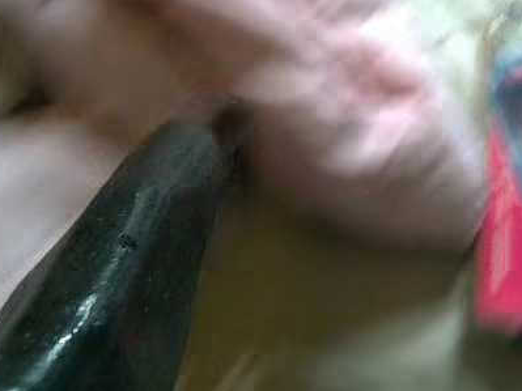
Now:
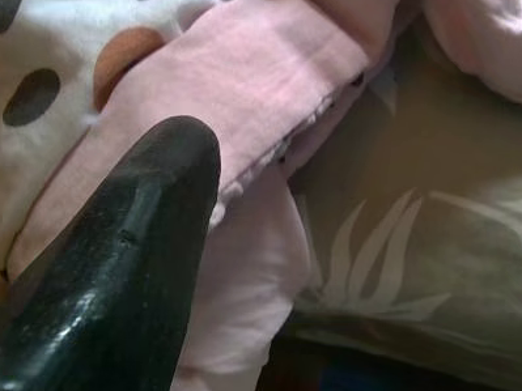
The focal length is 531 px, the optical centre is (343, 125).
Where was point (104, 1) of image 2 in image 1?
out of view
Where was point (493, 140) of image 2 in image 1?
[351, 277]
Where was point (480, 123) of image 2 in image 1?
[335, 256]
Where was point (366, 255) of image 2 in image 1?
out of view
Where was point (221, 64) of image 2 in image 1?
out of view
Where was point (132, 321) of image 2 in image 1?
on the gripper
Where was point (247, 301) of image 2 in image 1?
out of view
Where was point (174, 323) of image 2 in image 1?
on the gripper
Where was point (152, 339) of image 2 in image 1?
on the gripper
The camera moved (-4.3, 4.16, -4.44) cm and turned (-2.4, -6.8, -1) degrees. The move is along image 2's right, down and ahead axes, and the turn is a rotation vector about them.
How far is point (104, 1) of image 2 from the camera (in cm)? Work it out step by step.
Match in image 1: out of view, so can't triangulate
Estimated depth ≈ 17.0 cm
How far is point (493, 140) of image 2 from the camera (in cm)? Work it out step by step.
Match in image 1: (351, 277)
Lens distortion: small
With the camera's turn undone = (351, 277) rotated by (2.4, 6.8, 1) degrees = (412, 255)
Shift in y = 255 - 140 = 115 px
Pixels from centre = 255 - 125 = 130 px
Depth = (focal length · move down - pixels from centre · move ahead) / shift = (531 · 4.16 - 130 · (-4.44)) / 115 = (2208.96 - (-577.2)) / 115 = 2786.16 / 115 = 24.2 cm
